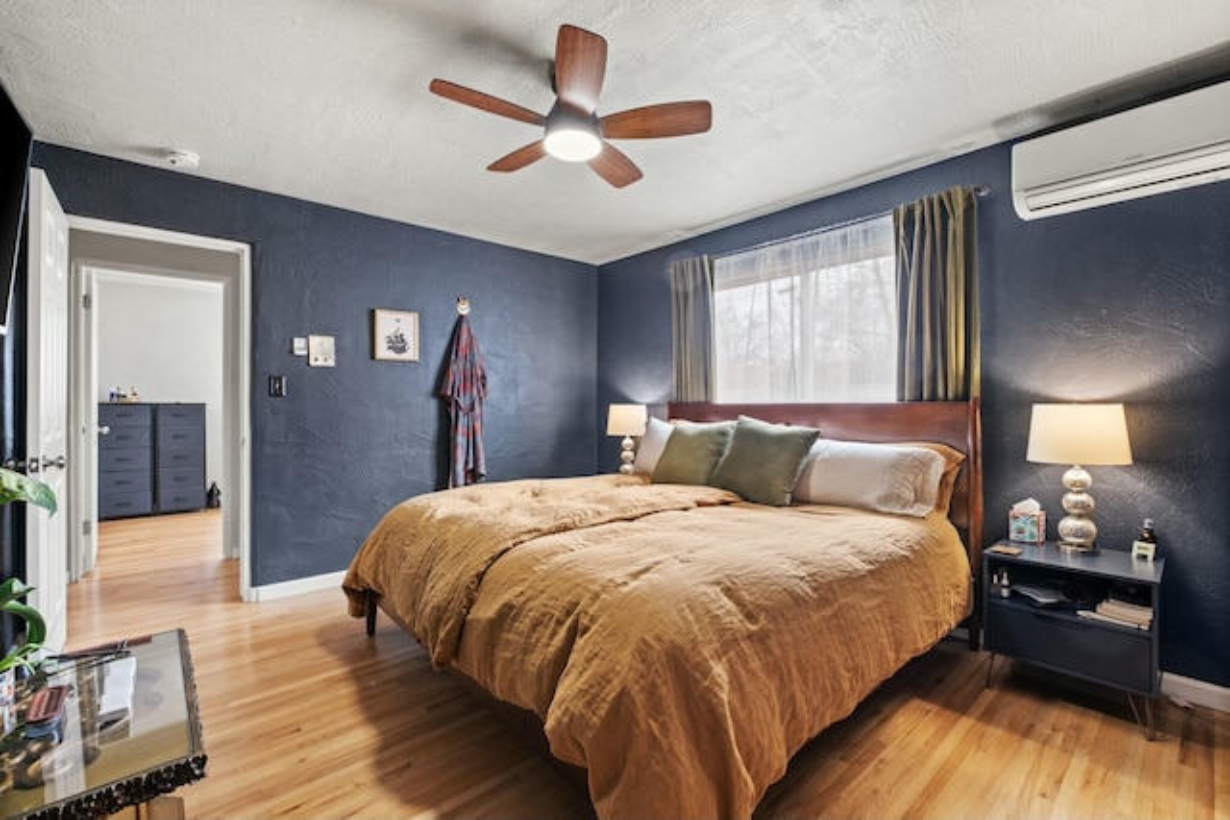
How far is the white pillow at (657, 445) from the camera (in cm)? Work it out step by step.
Opposite edges: (662, 419), (639, 473)
True span ≈ 37.6 cm
Span in the image = √((662 − 639)² + (473 − 419)²) = 59 px
Focal length ≈ 570 px
Depth = focal length × true span / span in the image = 570 × 37.6 / 59 = 363.3 cm
